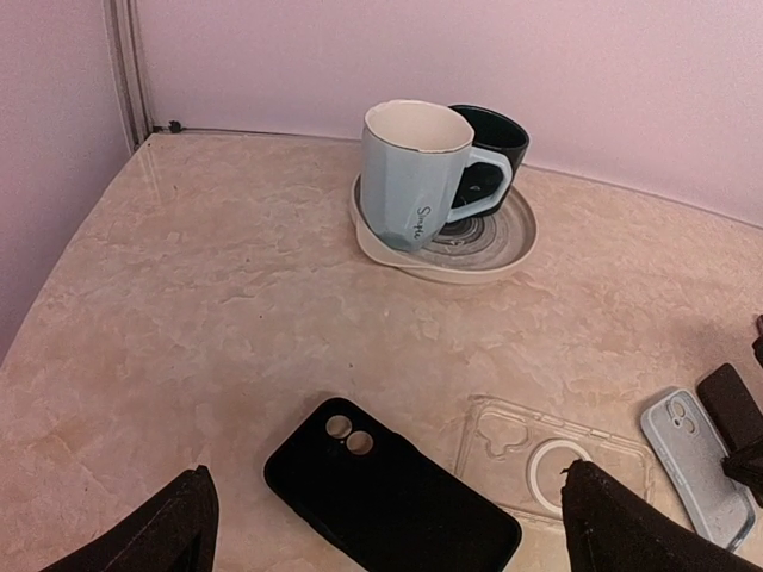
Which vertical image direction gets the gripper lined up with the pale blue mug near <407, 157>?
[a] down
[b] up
b
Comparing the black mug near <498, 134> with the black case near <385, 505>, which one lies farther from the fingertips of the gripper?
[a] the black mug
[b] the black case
a
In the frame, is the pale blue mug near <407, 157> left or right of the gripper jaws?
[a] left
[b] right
b
